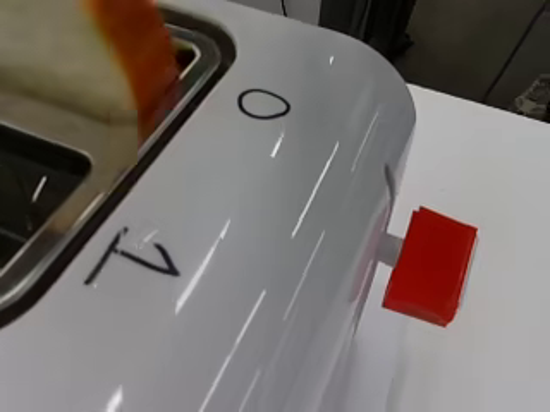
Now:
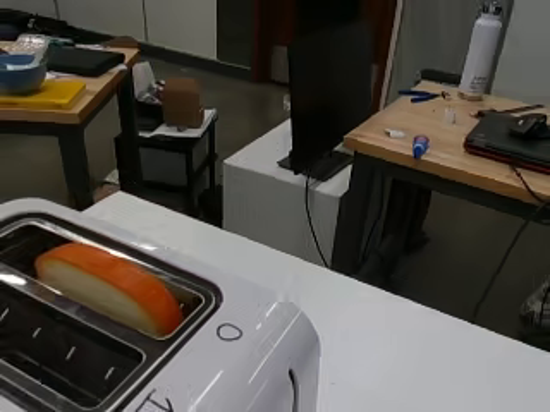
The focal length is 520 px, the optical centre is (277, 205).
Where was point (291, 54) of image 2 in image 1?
out of view
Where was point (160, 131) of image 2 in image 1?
out of view
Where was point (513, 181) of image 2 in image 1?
out of view
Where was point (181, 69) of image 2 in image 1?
out of view
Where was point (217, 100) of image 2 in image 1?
out of view
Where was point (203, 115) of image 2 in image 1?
out of view
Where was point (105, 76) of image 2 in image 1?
out of view
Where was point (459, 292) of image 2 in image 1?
hidden
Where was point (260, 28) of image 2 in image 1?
out of view
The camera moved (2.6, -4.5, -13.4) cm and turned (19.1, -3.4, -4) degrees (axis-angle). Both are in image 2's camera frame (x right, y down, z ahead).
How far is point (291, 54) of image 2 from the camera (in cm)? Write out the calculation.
In image 1: out of view, so can't triangulate
Depth ≈ 117.7 cm
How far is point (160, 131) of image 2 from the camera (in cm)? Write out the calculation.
In image 1: out of view, so can't triangulate
Depth ≈ 199.5 cm
